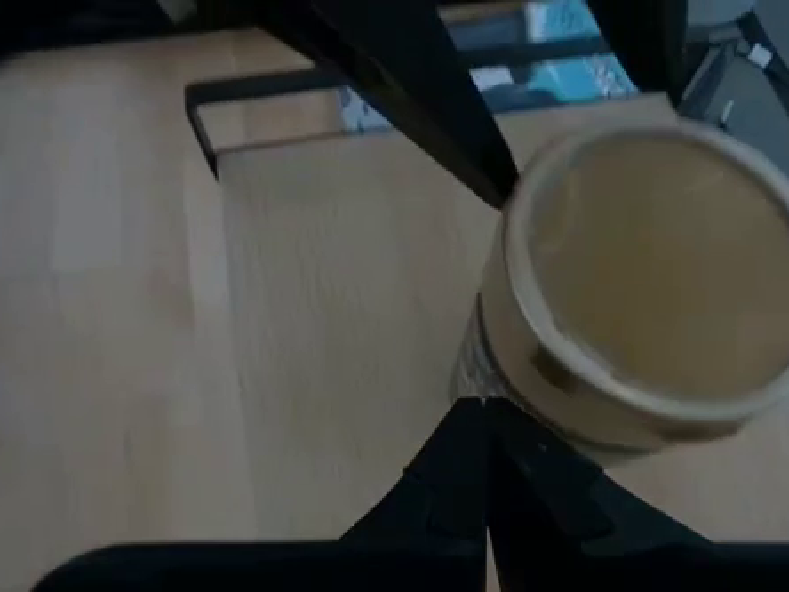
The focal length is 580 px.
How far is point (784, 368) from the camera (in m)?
0.095
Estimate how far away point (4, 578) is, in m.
0.300
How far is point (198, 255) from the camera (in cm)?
37.6
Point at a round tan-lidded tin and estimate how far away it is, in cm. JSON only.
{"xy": [651, 329], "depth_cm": 10.6}
